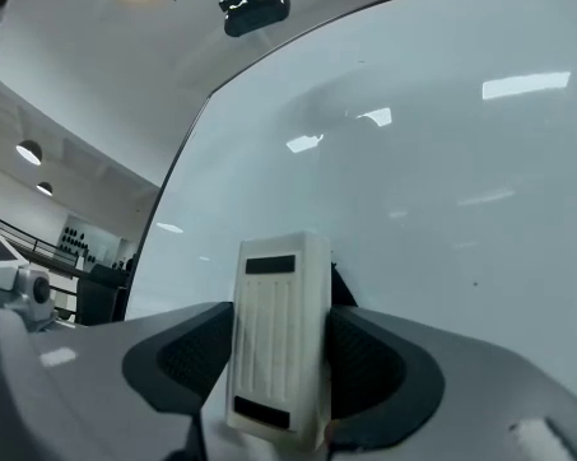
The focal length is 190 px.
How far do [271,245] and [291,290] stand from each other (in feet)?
0.09

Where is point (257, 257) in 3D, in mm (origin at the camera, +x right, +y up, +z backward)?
(-17, -15, -106)

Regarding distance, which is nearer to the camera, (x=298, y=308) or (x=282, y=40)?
(x=298, y=308)

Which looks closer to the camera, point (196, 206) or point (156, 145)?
point (196, 206)

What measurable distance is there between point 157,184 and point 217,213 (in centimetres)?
255.7

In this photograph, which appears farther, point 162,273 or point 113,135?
point 113,135

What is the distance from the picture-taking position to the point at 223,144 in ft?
1.00

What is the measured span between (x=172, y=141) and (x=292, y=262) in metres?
3.01

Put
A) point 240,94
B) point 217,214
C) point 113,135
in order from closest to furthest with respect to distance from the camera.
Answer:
point 217,214, point 240,94, point 113,135

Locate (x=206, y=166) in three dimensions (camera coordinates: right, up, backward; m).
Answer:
(-0.145, 0.113, -0.311)

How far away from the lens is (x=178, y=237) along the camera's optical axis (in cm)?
28.0

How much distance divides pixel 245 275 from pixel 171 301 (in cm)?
20.9

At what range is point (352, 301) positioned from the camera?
141 mm

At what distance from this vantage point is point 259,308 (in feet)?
0.32

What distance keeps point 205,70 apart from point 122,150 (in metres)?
1.54

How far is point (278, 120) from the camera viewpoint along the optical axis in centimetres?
24.9

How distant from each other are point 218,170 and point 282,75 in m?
0.22

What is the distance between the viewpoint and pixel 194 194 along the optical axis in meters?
0.30

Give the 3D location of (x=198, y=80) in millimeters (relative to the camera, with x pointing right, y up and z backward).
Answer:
(-1287, 2111, -2087)

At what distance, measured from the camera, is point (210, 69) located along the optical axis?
196.1 cm

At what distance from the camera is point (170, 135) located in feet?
7.28

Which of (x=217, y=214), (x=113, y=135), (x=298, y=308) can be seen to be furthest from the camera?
(x=113, y=135)

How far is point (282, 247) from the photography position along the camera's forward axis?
0.337 feet
